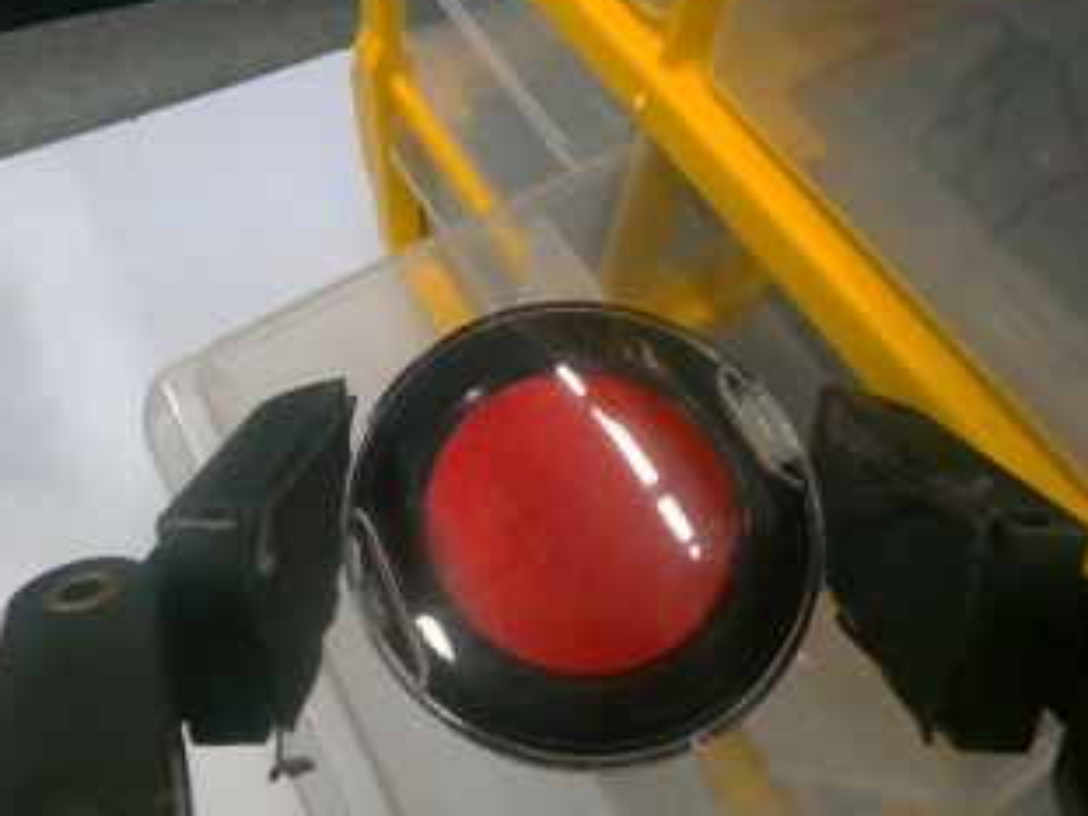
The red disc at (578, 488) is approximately 3.3 cm in width.
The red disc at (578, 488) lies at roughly 8.4 cm from the camera.
